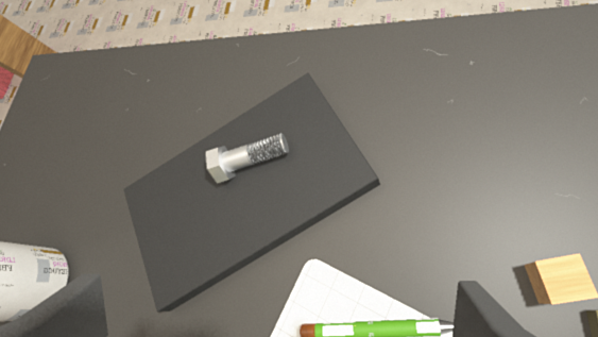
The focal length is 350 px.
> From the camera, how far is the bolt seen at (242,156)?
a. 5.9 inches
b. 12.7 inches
b
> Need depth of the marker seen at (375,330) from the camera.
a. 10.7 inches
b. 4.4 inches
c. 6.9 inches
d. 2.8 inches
a
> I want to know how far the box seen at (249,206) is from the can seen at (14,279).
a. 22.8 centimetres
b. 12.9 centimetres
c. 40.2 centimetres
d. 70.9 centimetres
a
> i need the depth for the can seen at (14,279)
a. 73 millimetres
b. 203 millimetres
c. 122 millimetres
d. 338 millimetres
d
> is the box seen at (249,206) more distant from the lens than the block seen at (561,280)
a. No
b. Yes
b
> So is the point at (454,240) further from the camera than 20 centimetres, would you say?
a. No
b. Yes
b
